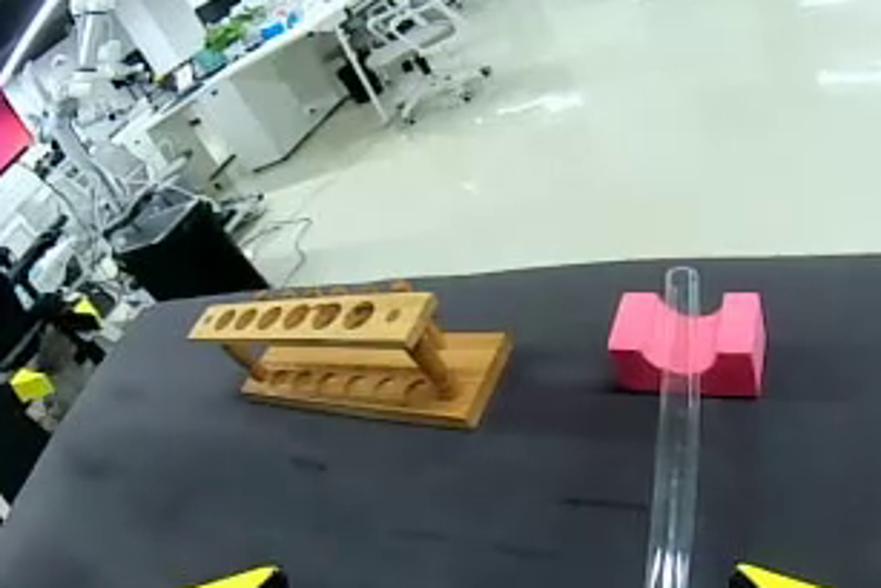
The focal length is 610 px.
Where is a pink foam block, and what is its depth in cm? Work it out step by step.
Pixel: (724, 357)
Edge pixels: (609, 345), (764, 345)
Size in the image = 764 - 609 = 155 px
Real size ≈ 8.2 cm
Distance from the camera = focal length · real size / size in the image = 610 · 8.2 / 155 = 32.3 cm
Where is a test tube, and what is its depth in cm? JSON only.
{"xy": [681, 397], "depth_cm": 31.3}
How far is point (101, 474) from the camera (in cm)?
51.6
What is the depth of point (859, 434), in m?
0.271
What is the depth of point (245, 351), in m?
0.462
